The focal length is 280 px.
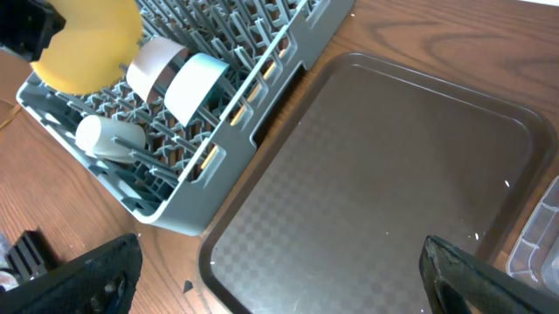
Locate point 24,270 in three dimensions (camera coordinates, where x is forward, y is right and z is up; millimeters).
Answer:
(504, -451, -206)

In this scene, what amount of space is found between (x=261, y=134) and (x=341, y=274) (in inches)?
8.88

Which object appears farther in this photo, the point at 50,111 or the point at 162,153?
the point at 50,111

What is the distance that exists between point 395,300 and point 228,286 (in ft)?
0.694

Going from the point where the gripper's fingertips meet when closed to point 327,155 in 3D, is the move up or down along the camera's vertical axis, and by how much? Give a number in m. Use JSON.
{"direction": "up", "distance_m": 0.035}

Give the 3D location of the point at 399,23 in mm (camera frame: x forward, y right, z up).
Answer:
(444, 194, 208)

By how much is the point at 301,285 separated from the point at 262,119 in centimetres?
23.5

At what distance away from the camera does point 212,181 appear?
0.397 meters

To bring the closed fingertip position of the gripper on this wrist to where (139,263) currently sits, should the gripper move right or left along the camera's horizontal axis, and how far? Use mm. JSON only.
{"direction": "left", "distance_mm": 47}

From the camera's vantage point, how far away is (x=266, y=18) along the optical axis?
501 mm

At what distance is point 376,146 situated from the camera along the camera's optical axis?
0.385 metres

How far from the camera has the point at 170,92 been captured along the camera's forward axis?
1.286 ft

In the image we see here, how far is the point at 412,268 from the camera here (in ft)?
1.058

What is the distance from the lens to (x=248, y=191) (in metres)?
0.425

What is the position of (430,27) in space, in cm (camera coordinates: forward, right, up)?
(42.4, 23.1, 19.4)

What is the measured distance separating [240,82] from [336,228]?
0.291m

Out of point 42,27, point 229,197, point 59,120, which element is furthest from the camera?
point 59,120

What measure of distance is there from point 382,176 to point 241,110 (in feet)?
0.681

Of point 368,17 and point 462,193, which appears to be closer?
point 462,193

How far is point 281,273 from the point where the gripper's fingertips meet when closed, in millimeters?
298

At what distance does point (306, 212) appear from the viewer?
38.6cm

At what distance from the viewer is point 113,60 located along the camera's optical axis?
0.517 meters

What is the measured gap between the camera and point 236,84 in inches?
19.34

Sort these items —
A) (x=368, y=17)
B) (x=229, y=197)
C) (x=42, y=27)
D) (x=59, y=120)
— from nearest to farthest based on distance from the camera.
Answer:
(x=42, y=27)
(x=229, y=197)
(x=368, y=17)
(x=59, y=120)

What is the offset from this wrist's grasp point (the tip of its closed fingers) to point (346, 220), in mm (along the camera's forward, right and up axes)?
(270, 89, -48)

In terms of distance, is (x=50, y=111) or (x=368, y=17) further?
(x=50, y=111)

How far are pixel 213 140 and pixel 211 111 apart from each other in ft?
0.422
